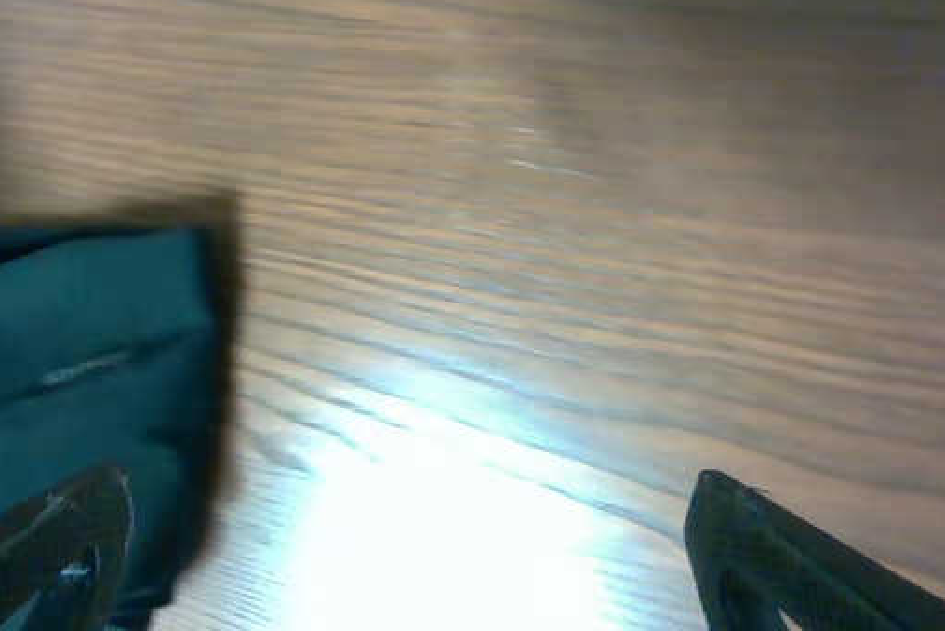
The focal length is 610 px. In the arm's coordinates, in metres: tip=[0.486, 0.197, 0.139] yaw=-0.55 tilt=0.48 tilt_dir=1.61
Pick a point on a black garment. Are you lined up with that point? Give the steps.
Black garment: at (19, 341)
Spot straight below the gripper: (514, 370)
Offset right in the image ≈ -0.221 m
Offset up in the image ≈ 0.005 m
Image right, in the arm's axes = (cos(yaw), sin(yaw)) = (cos(-0.55), sin(-0.55)) = (0.853, -0.523)
Image up, in the arm's axes = (-sin(yaw), cos(yaw)) = (0.523, 0.853)
Move = offset right × image right + offset up × image up = -0.221 × (0.853, -0.523) + 0.005 × (0.523, 0.853) = (-0.186, 0.120) m
New position = tip + move = (0.486, 0.197) + (-0.186, 0.120) = (0.300, 0.317) m
Length of the move = √((-0.186)² + 0.120²) = 0.221 m
Lined up (within 0.02 m)? 0.221 ≥ 0.02, so no
